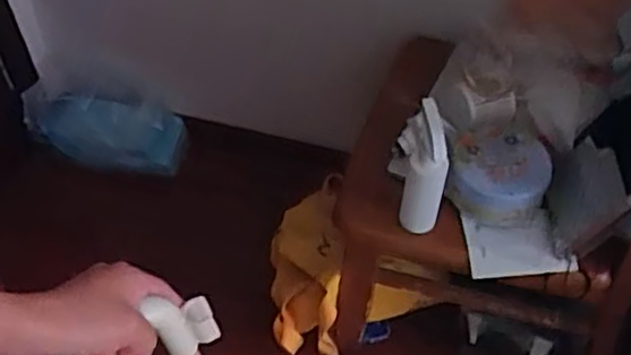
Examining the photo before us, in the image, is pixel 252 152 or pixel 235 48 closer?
pixel 235 48

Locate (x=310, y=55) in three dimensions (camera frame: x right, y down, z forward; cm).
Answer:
(-0.9, -22.7, 138.2)

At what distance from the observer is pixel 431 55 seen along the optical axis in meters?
1.33

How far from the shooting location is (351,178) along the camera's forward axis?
115.4cm

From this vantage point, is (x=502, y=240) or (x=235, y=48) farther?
(x=235, y=48)

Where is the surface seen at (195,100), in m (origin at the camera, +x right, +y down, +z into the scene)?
(-0.261, -0.168, 1.606)

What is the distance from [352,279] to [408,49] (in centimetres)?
42.4

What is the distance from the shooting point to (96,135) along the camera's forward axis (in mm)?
1628

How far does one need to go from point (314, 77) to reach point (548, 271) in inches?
24.58

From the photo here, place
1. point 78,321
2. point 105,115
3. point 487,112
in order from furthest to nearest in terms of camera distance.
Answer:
1. point 105,115
2. point 487,112
3. point 78,321

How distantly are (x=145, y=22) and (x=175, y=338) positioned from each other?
3.101ft

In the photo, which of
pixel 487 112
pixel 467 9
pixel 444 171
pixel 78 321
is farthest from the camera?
pixel 467 9

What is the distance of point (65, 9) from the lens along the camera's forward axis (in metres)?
1.43

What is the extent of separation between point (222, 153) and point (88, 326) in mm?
1242

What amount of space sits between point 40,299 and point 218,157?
1.25 m

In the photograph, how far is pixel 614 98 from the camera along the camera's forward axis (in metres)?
1.04

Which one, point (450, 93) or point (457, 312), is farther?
point (457, 312)

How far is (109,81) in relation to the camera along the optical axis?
1.61 metres

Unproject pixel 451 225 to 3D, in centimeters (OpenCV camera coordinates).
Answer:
(19.3, 6.8, 105.7)

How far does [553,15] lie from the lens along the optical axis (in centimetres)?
119.9

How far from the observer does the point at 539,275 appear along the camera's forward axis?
103.0 cm

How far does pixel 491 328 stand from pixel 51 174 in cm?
100.3

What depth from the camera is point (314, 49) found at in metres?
1.36
